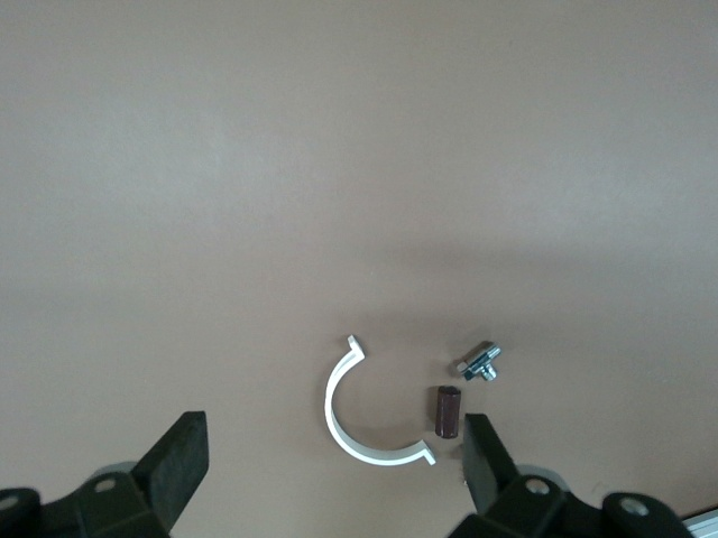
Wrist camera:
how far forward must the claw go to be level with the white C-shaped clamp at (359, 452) Around 38.3 centimeters forward.
